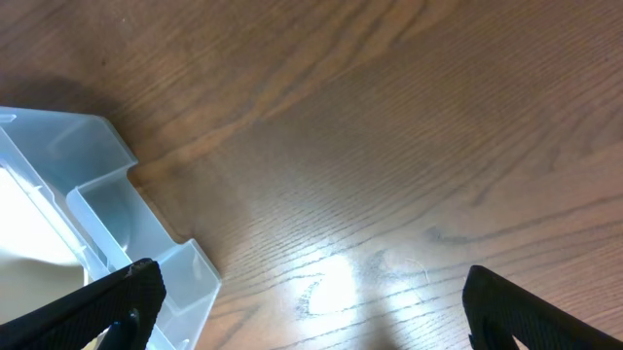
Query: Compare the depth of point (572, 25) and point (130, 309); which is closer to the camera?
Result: point (130, 309)
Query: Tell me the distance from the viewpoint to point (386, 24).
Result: 29.1 cm
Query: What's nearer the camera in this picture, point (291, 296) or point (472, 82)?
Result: point (472, 82)
